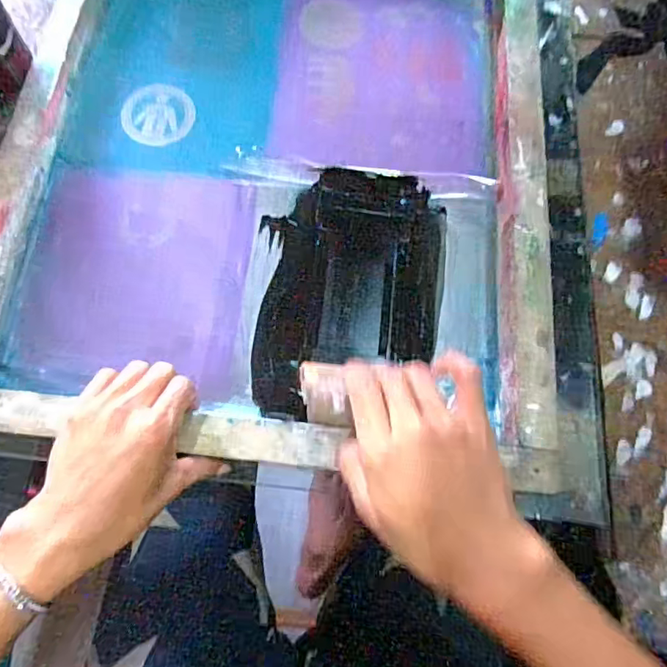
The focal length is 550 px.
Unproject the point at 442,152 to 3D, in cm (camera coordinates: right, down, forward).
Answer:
(10.1, -17.2, 51.4)

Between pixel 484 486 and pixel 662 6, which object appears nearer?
pixel 484 486

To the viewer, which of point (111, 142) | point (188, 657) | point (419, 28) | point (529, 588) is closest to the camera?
point (529, 588)

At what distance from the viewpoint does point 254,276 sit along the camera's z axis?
1.506 feet

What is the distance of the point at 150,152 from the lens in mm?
484

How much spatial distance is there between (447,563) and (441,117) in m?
0.404

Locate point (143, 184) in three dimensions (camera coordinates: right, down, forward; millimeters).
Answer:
(-173, -136, 475)

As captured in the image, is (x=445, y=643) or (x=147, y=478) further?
(x=445, y=643)

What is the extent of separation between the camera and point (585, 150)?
1.812 ft

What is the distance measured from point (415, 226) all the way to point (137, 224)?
247 mm

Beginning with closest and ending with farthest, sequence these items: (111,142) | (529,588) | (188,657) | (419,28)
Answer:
(529,588) < (188,657) < (111,142) < (419,28)

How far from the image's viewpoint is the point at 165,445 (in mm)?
332

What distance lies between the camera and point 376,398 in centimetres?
33.7

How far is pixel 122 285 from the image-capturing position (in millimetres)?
449

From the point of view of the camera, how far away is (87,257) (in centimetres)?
45.0

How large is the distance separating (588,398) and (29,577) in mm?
432

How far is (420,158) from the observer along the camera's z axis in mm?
510

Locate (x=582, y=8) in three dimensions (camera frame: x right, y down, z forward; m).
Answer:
(0.268, -0.352, 0.590)

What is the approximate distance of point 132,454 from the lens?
0.314 metres

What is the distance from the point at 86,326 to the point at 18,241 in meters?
0.089

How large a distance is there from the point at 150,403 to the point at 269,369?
12.3 centimetres

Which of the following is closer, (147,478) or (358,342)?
(147,478)

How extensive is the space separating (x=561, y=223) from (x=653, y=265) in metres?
0.086
